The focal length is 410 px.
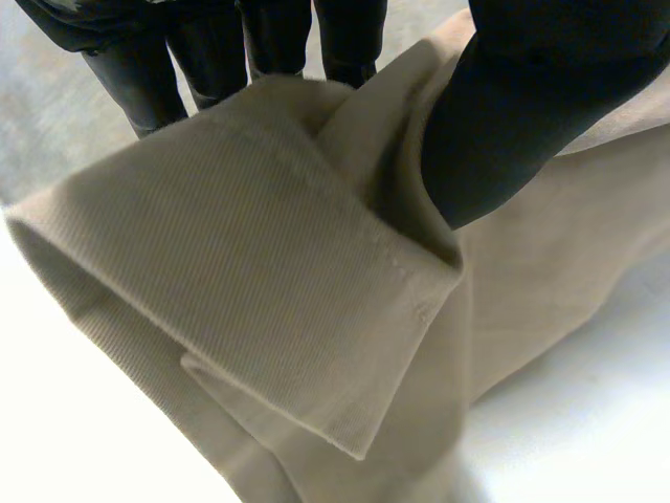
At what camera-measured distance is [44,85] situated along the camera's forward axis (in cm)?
62.7

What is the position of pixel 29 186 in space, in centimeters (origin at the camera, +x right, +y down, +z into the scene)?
(-49.7, -11.2, 66.1)

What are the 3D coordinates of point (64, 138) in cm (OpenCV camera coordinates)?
(-43.6, -18.7, 65.4)

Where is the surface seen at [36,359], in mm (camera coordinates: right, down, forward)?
(-405, 142, 549)

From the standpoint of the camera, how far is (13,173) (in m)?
0.65

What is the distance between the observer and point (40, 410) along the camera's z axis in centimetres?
51.0

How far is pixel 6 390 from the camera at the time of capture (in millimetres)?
486

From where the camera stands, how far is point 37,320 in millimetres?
584

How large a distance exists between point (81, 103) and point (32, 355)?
0.39m

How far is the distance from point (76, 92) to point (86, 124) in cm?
4.8

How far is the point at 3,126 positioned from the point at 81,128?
4.18 inches

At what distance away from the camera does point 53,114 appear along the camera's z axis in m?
0.64

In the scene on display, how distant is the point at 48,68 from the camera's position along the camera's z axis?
0.62 m

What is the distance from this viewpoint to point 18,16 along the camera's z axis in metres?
0.60

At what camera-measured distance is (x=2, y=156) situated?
63.9cm
